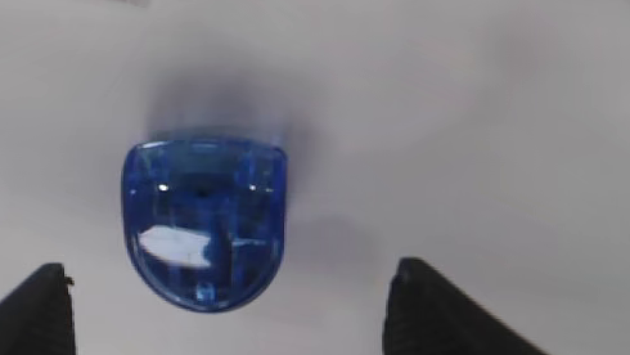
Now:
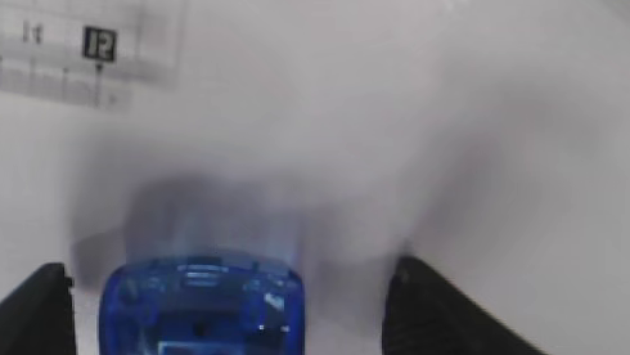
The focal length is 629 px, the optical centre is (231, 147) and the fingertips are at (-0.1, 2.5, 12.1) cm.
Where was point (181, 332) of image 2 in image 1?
[188, 195]
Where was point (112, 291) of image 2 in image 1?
[132, 162]
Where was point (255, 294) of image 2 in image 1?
[247, 161]
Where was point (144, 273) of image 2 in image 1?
[158, 147]
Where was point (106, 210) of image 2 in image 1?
[129, 101]
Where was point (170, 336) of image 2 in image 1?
[178, 196]
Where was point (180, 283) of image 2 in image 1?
[186, 152]
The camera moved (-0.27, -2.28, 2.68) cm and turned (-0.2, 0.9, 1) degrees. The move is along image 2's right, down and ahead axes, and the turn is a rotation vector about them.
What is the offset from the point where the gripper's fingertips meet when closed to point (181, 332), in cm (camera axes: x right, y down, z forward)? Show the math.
Match in image 1: (188, 195)
Lens distortion: small
With the camera's turn undone = (188, 195) rotated by (0.2, -0.9, -1) degrees = (179, 194)
Parallax in y = 194 - 332 = -138 px
Pixels from centre = 194 - 147 = 47 px
Depth = (focal length · move down - pixels from centre · move ahead) / parallax = (629 · (-2.28) - 47 · 2.68) / (-138) = (-1434.12 - 125.96) / (-138) = -1560.08 / (-138) = 11.3 cm
Right of the camera = (x - centre x) · depth / focal length = (181 - 231) · 11.3 / 629 = -0.9 cm
Down from the camera = (y - centre y) · depth / focal length = (332 - 147) · 11.3 / 629 = 3.3 cm
From the fingertips = (right, down, depth) - fingertips = (-0.9, 3.3, 11.3) - (-0.1, 2.5, 12.1) = (-0.8, 0.8, -0.8) cm
Between the fingers? yes
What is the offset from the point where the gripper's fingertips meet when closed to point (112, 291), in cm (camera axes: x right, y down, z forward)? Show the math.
Match in image 1: (132, 162)
Lens distortion: small
With the camera's turn undone = (132, 162) rotated by (0.2, -0.9, -1) degrees = (122, 162)
Parallax in y = 162 - 291 = -129 px
Pixels from centre = 162 - 147 = 15 px
Depth = (focal length · move down - pixels from centre · move ahead) / parallax = (629 · (-2.28) - 15 · 2.68) / (-129) = (-1434.12 - 40.2) / (-129) = -1474.32 / (-129) = 11.4 cm
Right of the camera = (x - centre x) · depth / focal length = (112 - 231) · 11.4 / 629 = -2.2 cm
Down from the camera = (y - centre y) · depth / focal length = (291 - 147) · 11.4 / 629 = 2.6 cm
From the fingertips = (right, down, depth) - fingertips = (-2.2, 2.6, 11.4) - (-0.1, 2.5, 12.1) = (-2.1, 0.1, -0.7) cm
Between the fingers? maybe
